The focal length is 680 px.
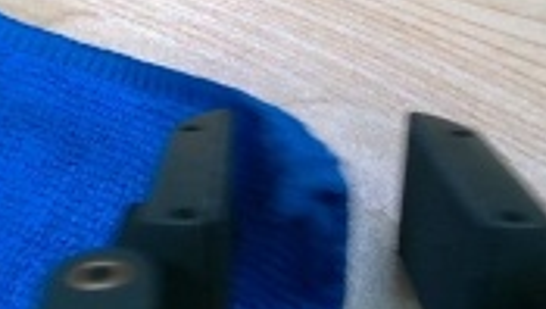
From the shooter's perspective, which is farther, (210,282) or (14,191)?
(14,191)

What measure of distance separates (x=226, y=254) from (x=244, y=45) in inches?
2.68

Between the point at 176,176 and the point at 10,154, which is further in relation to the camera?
the point at 10,154

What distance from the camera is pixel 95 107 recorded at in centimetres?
11.3

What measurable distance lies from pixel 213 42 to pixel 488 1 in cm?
5.7

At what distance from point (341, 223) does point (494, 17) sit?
0.224ft

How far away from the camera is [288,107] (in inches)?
5.07

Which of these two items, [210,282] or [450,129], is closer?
[210,282]

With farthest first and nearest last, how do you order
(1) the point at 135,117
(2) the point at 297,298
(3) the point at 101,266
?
(1) the point at 135,117, (2) the point at 297,298, (3) the point at 101,266

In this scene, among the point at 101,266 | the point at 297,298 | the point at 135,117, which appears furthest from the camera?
the point at 135,117

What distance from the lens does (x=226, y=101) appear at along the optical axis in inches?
4.38

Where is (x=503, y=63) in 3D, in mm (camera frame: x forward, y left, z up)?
(132, -45, 18)

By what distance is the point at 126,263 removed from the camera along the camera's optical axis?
71 millimetres

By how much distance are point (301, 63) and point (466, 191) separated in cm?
6.1

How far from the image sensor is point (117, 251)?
72 mm

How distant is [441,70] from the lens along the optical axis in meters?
0.131

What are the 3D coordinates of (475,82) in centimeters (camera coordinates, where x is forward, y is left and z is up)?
(13.0, -3.9, 1.4)

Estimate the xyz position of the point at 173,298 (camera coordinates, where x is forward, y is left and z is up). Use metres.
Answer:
(0.075, 0.011, -0.016)

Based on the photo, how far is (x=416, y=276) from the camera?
10.3 cm

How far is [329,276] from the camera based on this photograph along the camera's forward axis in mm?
92

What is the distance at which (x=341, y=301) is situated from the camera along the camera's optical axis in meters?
0.095

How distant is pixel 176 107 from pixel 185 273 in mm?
43
